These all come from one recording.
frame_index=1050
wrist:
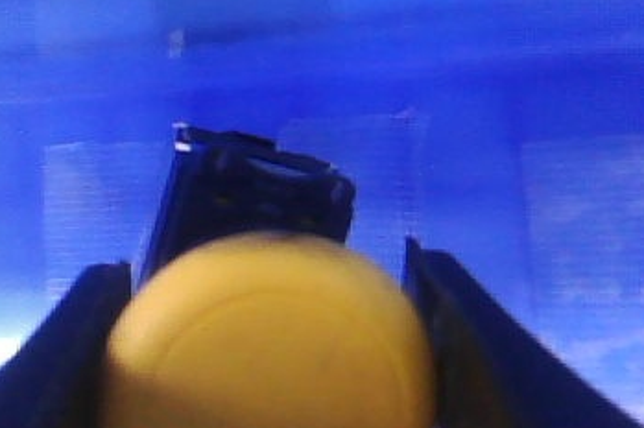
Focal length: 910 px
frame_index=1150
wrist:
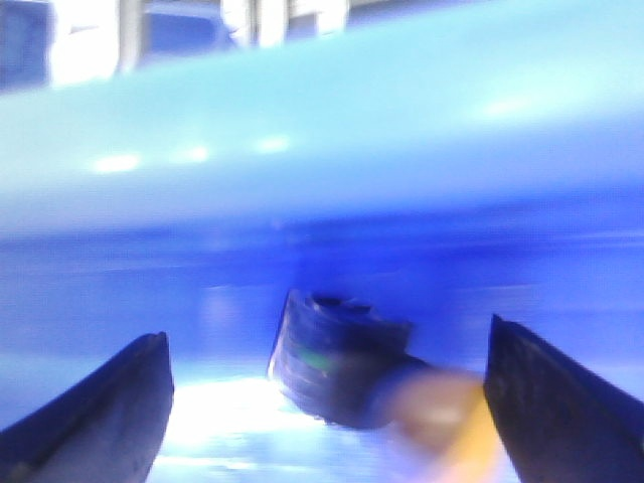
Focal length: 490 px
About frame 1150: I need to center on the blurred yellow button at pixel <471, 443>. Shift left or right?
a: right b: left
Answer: a
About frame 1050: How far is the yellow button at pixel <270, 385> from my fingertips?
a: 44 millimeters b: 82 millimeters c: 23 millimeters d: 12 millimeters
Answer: c
